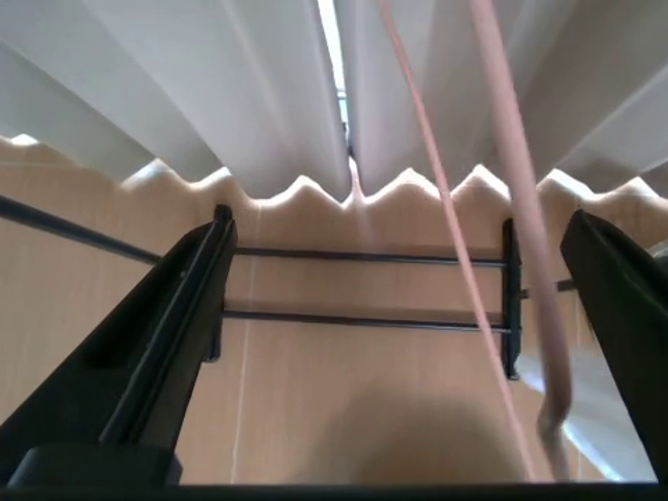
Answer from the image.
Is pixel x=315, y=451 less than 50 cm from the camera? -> no
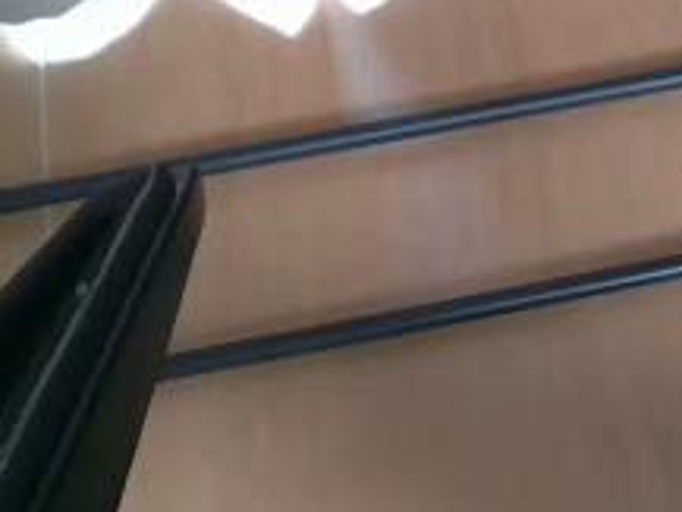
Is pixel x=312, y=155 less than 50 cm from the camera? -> no
